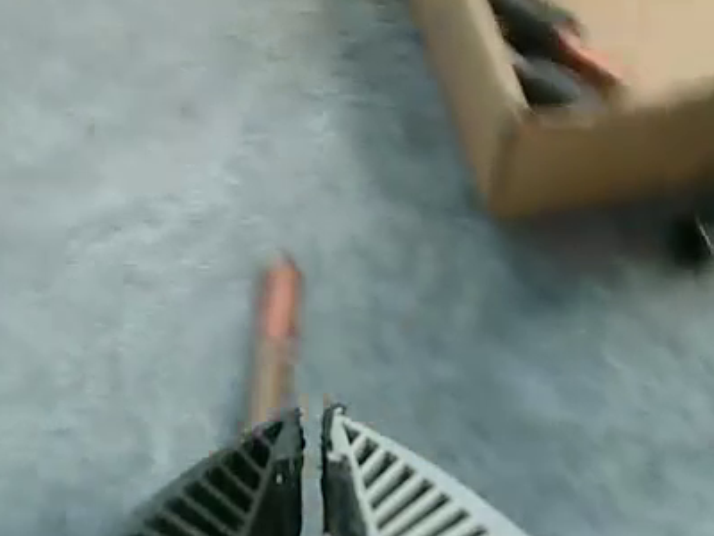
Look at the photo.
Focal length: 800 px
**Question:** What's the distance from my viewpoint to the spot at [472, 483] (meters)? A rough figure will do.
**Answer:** It's 0.21m away.

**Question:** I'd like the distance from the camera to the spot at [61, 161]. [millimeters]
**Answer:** 276mm from the camera.

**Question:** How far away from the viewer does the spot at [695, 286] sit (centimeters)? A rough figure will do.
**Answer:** 23cm or so.

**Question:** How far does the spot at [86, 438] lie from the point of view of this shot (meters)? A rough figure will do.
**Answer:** It's 0.22m away.

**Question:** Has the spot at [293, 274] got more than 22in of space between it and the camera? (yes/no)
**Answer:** no

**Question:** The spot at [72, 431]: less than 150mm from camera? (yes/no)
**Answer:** no

